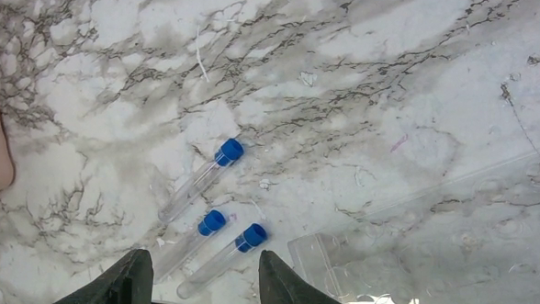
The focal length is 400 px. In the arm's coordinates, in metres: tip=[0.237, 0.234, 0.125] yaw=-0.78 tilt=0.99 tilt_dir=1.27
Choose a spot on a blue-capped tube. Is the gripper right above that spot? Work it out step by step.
Blue-capped tube: at (252, 238)
Spot straight below the gripper: (316, 234)
Offset right in the picture ≈ -0.040 m
Offset up in the picture ≈ -0.004 m
Picture right, in the arm's axes = (cos(yaw), sin(yaw)) = (cos(-0.78), sin(-0.78)) = (0.711, -0.703)
Picture up, in the arm's axes = (-sin(yaw), cos(yaw)) = (0.703, 0.711)
Move = offset right × picture right + offset up × picture up = -0.040 × (0.711, -0.703) + (-0.004) × (0.703, 0.711) = (-0.031, 0.025) m
Goal = tip + move = (0.237, 0.234) + (-0.031, 0.025) = (0.206, 0.259) m
Length of the move = √((-0.031)² + 0.025²) = 0.040 m
Lined up (within 0.02 m)? 0.040 ≥ 0.02, so no
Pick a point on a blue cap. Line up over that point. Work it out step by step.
Blue cap: at (230, 152)
Spot straight below the gripper: (316, 234)
Offset right in the picture ≈ -0.054 m
Offset up in the picture ≈ 0.052 m
Picture right, in the arm's axes = (cos(yaw), sin(yaw)) = (cos(-0.78), sin(-0.78)) = (0.711, -0.703)
Picture up, in the arm's axes = (-sin(yaw), cos(yaw)) = (0.703, 0.711)
Move = offset right × picture right + offset up × picture up = -0.054 × (0.711, -0.703) + 0.052 × (0.703, 0.711) = (-0.002, 0.075) m
Goal = tip + move = (0.237, 0.234) + (-0.002, 0.075) = (0.235, 0.309) m
Length of the move = √((-0.002)² + 0.075²) = 0.075 m
Lined up to begin with (within 0.02 m)? 0.075 ≥ 0.02, so no
